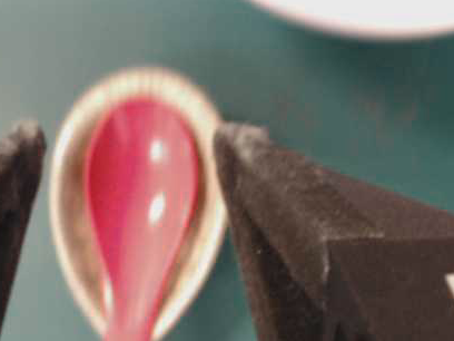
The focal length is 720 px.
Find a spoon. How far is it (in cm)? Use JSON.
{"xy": [140, 181], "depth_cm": 25.4}
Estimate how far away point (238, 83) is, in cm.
27.9
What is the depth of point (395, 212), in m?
0.095
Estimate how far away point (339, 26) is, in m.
0.206
